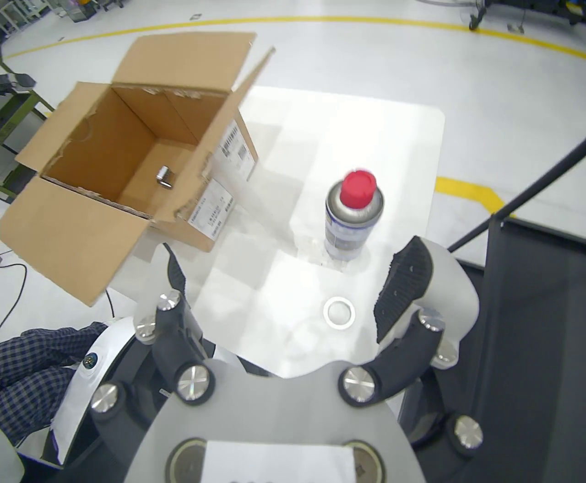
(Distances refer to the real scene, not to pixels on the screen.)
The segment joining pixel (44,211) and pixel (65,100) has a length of 30.7 centimeters.
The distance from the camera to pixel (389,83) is 136.7 centimeters.
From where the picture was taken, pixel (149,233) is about 47.4 centimeters away.
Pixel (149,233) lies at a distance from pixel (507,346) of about 82.3 centimeters.
